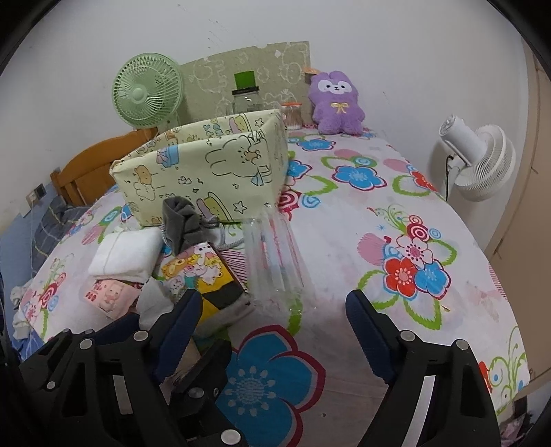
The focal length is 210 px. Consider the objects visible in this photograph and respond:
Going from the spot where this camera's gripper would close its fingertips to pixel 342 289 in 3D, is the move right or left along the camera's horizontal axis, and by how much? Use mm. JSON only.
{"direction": "right", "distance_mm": 51}

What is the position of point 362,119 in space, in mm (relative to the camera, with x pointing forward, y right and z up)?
(460, 230, 304)

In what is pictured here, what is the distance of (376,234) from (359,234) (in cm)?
1.8

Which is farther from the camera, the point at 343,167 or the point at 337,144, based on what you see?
the point at 337,144

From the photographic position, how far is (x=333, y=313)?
13.9cm

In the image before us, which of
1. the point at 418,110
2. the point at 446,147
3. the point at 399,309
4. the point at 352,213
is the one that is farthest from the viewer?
the point at 446,147

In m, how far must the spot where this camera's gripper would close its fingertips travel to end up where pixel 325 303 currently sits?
0.042

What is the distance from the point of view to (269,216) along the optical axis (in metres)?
0.194

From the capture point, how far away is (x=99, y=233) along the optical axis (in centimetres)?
27.2

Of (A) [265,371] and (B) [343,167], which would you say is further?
(B) [343,167]

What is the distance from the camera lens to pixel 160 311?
0.449 ft

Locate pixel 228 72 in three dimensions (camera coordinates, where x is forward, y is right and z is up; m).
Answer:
(0.504, -0.140, 0.509)

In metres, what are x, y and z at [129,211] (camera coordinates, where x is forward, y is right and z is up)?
(0.304, -0.249, 0.041)

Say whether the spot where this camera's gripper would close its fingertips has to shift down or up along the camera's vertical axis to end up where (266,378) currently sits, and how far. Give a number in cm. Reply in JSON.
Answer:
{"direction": "down", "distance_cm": 5.1}

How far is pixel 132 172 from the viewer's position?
7.42 inches

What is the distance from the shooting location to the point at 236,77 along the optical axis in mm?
418

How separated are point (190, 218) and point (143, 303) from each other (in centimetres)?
8.3

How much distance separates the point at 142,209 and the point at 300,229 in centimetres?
19.1

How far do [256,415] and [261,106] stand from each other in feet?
1.917

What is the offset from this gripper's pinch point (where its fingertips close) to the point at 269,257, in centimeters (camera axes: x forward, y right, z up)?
(2.9, -0.4, 2.1)

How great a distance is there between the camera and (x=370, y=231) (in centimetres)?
19.5

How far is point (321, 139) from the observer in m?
0.443

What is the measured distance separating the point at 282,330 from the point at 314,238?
0.095m

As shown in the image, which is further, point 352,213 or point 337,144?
point 337,144

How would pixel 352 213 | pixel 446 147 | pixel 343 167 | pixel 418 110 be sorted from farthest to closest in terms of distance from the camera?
pixel 446 147 → pixel 418 110 → pixel 343 167 → pixel 352 213

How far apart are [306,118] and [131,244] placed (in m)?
0.605

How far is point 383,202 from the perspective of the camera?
0.229 metres
